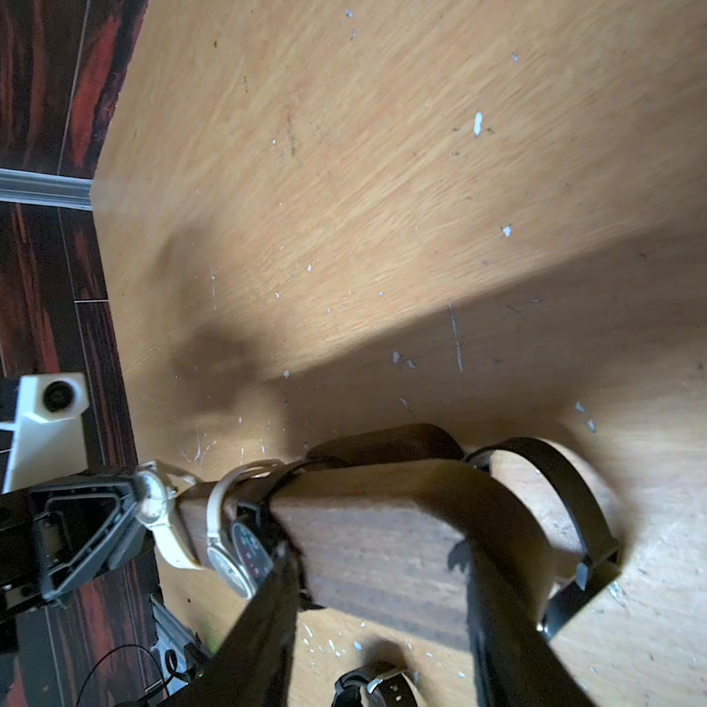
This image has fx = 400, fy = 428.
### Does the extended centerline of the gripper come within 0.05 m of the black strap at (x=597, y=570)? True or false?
false

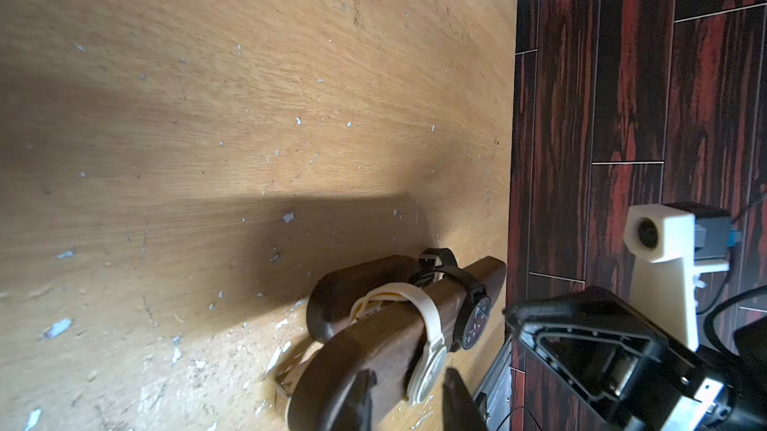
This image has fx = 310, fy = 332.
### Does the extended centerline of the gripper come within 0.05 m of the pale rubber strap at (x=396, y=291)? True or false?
true

